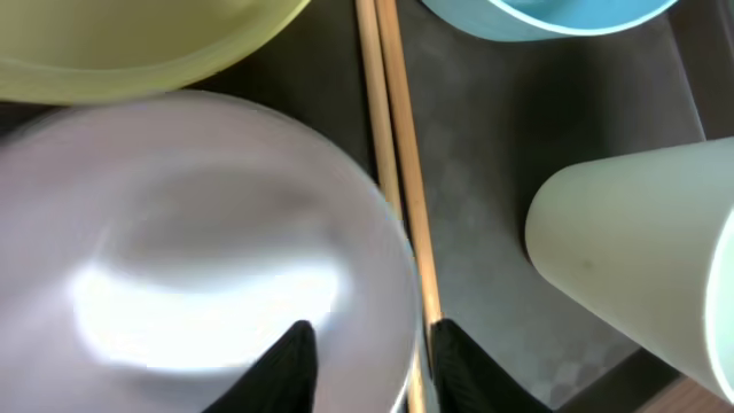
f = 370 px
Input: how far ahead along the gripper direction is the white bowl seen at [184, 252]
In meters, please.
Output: about 0.031 m
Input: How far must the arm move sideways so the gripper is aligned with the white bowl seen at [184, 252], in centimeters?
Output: 5.9 cm left
